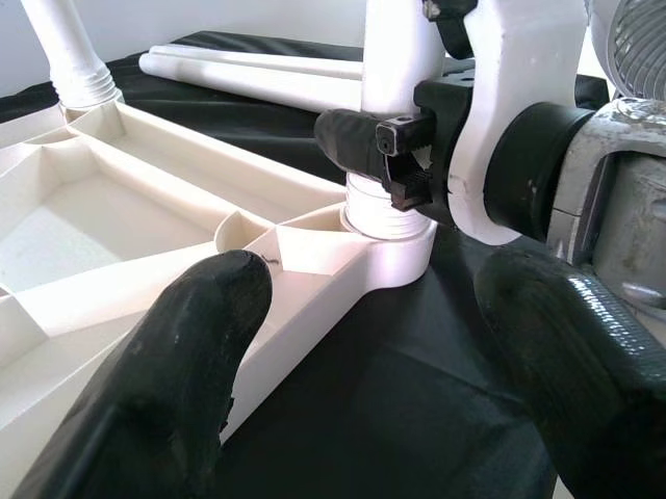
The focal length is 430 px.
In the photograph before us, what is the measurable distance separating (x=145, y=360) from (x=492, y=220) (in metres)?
0.135

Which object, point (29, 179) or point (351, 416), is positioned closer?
point (351, 416)

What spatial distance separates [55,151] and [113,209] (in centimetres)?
7.8

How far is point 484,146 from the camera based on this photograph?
14.3 cm

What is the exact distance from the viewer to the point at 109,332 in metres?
0.218

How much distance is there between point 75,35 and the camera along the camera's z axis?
0.343 meters

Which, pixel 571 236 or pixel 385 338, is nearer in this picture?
pixel 571 236

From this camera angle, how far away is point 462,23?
0.468 feet

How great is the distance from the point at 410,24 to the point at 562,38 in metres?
0.056

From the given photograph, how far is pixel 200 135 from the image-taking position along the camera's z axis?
0.329m

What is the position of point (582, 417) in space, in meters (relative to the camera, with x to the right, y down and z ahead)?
(0.038, 0.026, 0.065)

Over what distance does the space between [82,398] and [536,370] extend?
73 millimetres

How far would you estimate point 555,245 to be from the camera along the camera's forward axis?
0.434 ft

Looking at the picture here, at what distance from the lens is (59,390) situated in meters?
0.156

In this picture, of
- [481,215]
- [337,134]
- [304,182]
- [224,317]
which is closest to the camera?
[224,317]

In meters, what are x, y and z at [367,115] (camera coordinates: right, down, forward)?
(0.014, -0.062, 0.195)

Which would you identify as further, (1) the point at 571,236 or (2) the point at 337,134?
(2) the point at 337,134

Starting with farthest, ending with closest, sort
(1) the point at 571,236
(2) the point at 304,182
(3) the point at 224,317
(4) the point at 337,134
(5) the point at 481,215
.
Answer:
(2) the point at 304,182
(4) the point at 337,134
(5) the point at 481,215
(1) the point at 571,236
(3) the point at 224,317

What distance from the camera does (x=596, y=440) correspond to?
0.062 meters

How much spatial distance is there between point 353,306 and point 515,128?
0.435 ft

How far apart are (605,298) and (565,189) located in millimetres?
66

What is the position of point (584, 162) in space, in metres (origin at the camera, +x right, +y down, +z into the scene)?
(0.069, -0.024, 0.118)

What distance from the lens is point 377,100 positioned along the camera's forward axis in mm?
192
